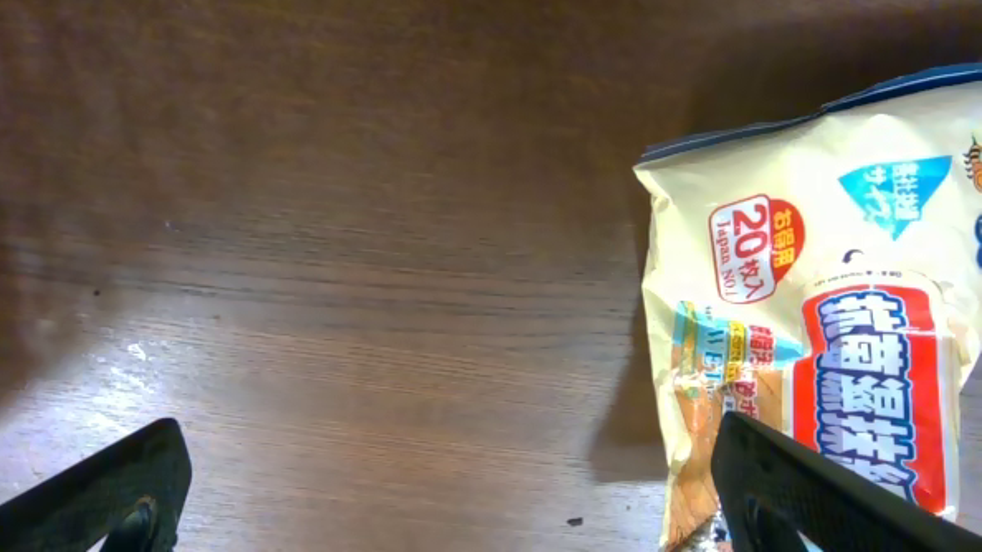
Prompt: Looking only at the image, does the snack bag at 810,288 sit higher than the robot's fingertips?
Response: Yes.

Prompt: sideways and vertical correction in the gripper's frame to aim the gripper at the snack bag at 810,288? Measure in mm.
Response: It's 129 millimetres right and 23 millimetres down in the gripper's frame.

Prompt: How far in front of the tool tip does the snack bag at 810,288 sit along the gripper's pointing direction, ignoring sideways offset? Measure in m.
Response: The snack bag at 810,288 is 0.097 metres ahead.

